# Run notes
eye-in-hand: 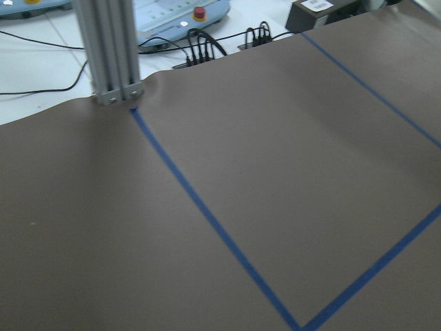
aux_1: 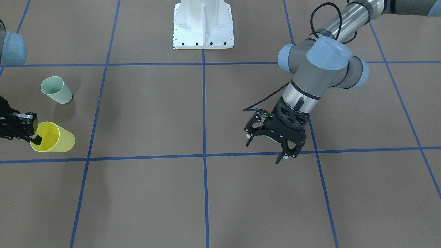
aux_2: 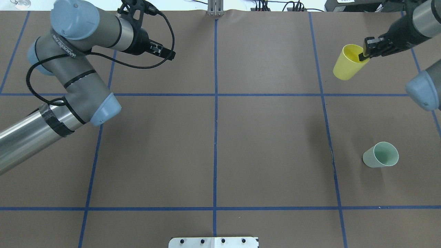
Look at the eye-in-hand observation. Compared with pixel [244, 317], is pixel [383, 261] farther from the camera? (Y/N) Y
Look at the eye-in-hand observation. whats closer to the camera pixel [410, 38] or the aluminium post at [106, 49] The aluminium post at [106, 49]
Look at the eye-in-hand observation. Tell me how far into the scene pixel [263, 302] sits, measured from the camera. 337 mm
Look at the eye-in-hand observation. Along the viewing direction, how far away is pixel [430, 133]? 529 mm
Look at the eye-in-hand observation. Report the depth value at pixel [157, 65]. 682 mm
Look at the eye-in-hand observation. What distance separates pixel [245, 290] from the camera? 341 mm
